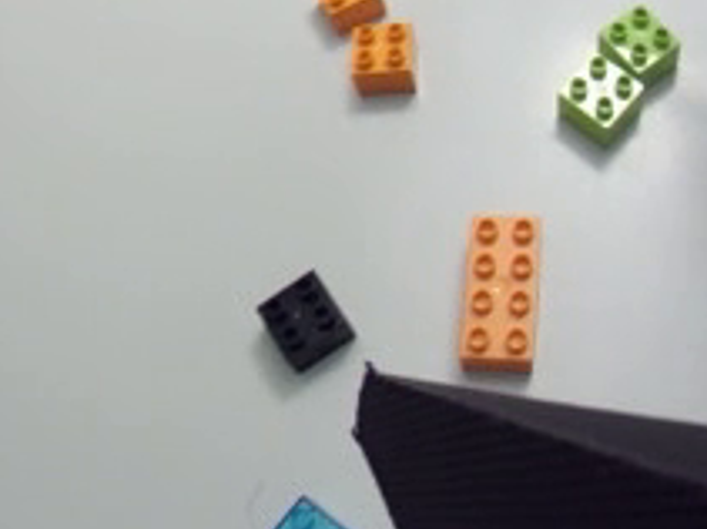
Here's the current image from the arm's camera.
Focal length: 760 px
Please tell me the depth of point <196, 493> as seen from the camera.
12.9 inches

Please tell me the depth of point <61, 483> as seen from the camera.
13.4 inches

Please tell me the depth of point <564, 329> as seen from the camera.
12.7 inches

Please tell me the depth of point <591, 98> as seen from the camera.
13.5 inches

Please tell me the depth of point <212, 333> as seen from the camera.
14.1 inches

